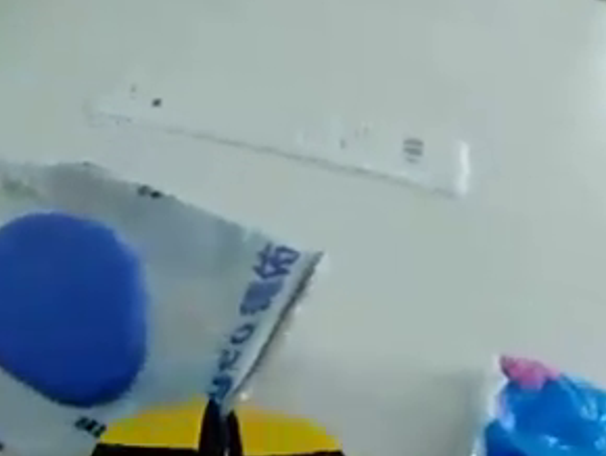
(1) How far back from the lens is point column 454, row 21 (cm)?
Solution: around 44.8cm
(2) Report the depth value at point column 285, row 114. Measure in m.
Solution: around 0.323m
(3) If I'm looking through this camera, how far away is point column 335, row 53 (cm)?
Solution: around 38.5cm
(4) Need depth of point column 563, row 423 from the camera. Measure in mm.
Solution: around 163mm
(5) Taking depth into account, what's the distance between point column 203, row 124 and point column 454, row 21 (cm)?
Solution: around 32.4cm
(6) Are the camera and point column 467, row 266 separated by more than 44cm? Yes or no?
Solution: no
